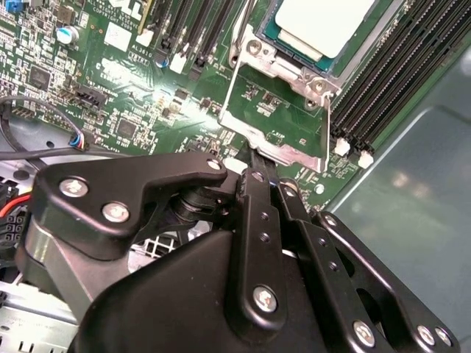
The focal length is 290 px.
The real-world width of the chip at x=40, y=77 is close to 1.2 cm.
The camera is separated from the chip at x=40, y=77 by 17.8 cm.
